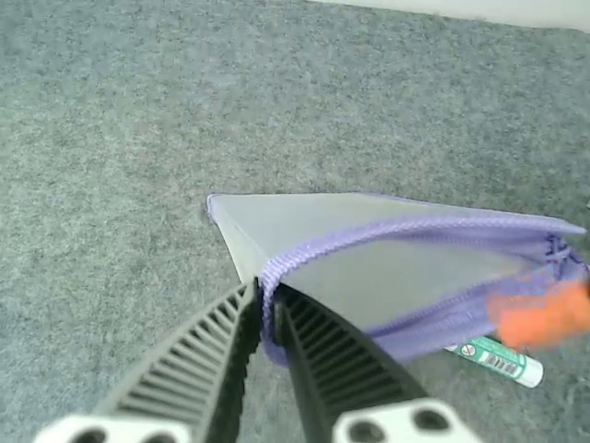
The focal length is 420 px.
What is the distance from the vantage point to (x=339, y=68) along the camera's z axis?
0.396 metres

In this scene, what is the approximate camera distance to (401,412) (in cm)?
7.5

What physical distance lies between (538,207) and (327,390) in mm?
346

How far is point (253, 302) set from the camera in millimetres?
121

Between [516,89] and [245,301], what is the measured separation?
40.4cm

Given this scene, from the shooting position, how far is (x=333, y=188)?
13.49 inches

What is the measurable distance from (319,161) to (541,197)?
19.7cm

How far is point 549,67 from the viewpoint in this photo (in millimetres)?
428

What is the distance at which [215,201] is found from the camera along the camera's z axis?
0.318m

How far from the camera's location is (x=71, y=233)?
0.302 meters

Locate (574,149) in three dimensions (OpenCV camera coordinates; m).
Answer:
(0.264, -0.068, 0.390)

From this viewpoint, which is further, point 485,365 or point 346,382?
point 485,365

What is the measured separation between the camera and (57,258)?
0.961 ft

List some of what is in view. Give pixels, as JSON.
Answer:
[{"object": "purple-edged grey pouch", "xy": [369, 262]}]

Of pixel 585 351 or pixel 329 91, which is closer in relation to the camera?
pixel 585 351

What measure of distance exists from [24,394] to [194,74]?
0.906 feet

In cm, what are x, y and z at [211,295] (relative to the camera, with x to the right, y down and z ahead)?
(-5.8, 5.3, 29.5)

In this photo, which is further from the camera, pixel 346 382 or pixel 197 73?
pixel 197 73
